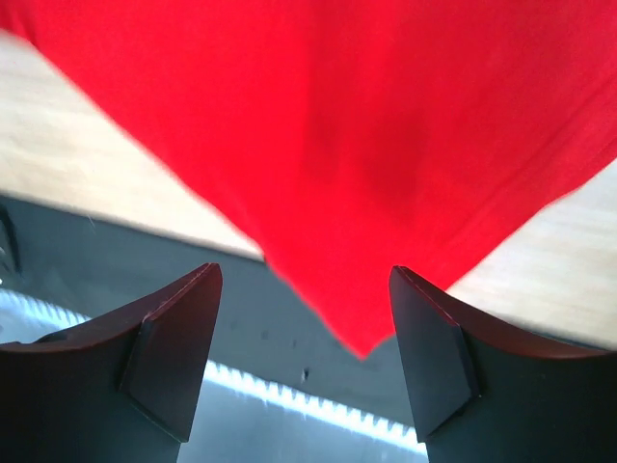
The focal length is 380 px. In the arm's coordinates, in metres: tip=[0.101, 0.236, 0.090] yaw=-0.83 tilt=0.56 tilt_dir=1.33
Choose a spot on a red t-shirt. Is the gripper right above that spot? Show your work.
Red t-shirt: at (369, 135)
Spot straight below the gripper: (350, 210)
Gap right in the picture ≈ 0.009 m
Gap up in the picture ≈ 0.043 m
Picture right, in the arm's axes = (cos(yaw), sin(yaw)) = (cos(-0.83), sin(-0.83)) = (0.675, -0.738)
Picture up, in the arm's axes = (-sin(yaw), cos(yaw)) = (0.738, 0.675)
Move = gap right × picture right + gap up × picture up = 0.009 × (0.675, -0.738) + 0.043 × (0.738, 0.675) = (0.038, 0.022) m
Target = tip + move = (0.101, 0.236) + (0.038, 0.022) = (0.139, 0.258) m
Length of the move = √(0.038² + 0.022²) = 0.044 m
Lined up (within 0.02 m)? 0.044 ≥ 0.02, so no
